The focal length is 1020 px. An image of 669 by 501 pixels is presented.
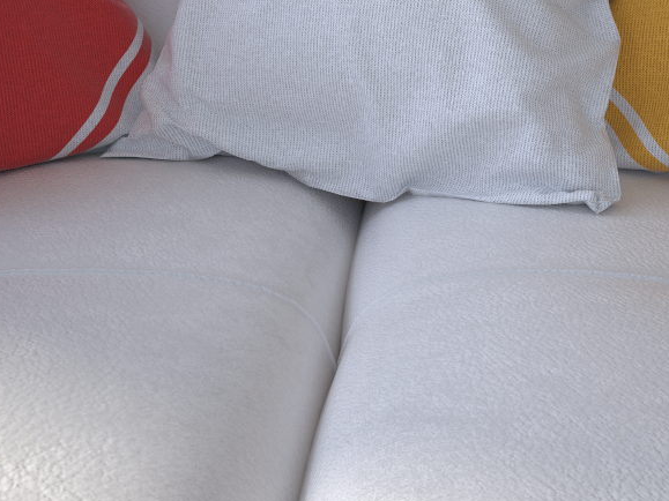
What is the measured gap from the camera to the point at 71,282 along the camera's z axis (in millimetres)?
795

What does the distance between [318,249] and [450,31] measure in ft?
0.75

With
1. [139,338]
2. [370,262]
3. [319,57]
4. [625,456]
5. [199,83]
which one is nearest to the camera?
[625,456]

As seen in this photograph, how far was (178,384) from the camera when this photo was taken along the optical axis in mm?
649

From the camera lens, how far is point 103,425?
23.3 inches

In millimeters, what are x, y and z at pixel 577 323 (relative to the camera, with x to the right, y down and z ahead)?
(164, 50, 680)

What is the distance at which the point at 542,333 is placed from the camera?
67 cm

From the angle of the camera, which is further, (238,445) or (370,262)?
(370,262)

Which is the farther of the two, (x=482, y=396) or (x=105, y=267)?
(x=105, y=267)

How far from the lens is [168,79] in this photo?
103 centimetres

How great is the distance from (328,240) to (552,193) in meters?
0.21

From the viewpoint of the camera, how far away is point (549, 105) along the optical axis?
89 centimetres

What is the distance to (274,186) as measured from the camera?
1014mm

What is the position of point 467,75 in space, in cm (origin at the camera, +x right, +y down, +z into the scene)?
(12, -16, 90)

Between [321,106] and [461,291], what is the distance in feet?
0.98

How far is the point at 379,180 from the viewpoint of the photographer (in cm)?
99

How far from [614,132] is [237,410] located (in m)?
0.52

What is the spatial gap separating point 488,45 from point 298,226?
0.77 feet

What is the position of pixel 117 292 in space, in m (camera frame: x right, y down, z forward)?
(-0.16, 0.03, 0.78)

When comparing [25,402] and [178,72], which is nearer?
[25,402]

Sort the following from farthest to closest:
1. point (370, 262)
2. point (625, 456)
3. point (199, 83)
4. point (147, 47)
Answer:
point (147, 47) → point (199, 83) → point (370, 262) → point (625, 456)

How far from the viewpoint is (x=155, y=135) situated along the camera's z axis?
106 cm

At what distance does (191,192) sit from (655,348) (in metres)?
0.49
